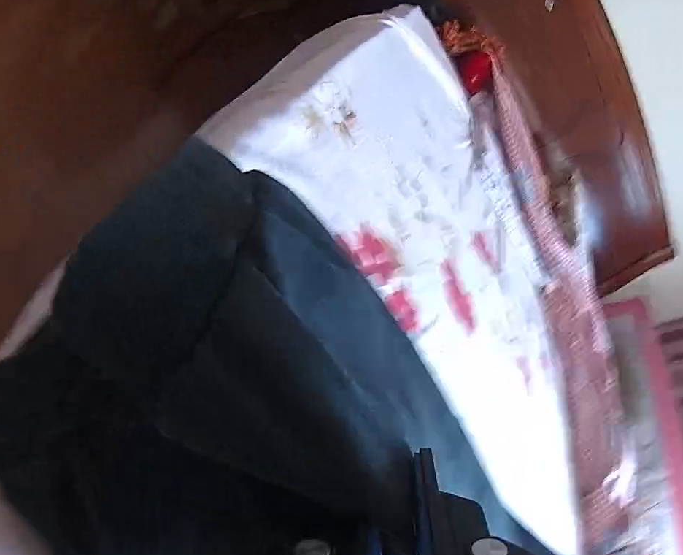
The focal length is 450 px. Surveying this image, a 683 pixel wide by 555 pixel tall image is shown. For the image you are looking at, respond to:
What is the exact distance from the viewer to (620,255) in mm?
2052

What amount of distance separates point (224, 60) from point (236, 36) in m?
0.109

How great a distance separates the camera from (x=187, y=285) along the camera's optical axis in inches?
4.72

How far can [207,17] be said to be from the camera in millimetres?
763

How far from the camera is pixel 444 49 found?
3.932 feet

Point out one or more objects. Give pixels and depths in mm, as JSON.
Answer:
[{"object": "pants", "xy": [190, 376], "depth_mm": 113}]

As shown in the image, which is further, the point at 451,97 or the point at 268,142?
the point at 451,97

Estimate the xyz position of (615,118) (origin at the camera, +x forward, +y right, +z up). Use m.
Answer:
(1.638, 1.168, 0.762)

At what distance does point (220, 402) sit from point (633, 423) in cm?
203.0

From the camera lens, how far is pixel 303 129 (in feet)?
1.080

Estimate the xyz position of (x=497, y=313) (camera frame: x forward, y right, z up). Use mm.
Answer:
(653, 236, -51)

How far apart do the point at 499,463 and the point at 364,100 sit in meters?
0.438

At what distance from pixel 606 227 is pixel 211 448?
2.312 metres

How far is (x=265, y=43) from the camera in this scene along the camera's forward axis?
4.082ft

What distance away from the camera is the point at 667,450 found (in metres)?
1.379

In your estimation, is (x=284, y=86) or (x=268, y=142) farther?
(x=284, y=86)

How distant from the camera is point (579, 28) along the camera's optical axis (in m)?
1.442

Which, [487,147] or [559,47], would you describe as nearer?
[487,147]
